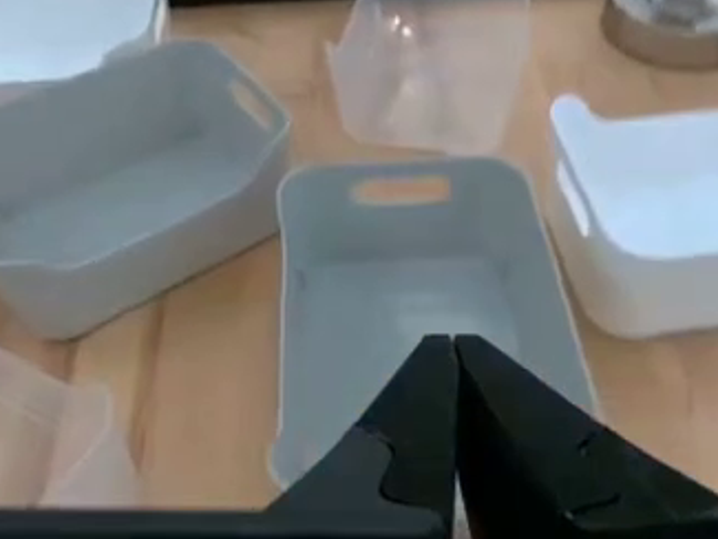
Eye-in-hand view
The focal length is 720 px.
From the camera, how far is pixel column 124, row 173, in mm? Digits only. 510
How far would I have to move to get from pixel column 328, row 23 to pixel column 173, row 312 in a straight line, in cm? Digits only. 32.8
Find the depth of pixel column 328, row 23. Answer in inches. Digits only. 24.8
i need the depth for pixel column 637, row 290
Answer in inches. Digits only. 14.3
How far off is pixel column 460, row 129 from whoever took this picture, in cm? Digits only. 52.3
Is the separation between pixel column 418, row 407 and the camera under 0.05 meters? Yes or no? no
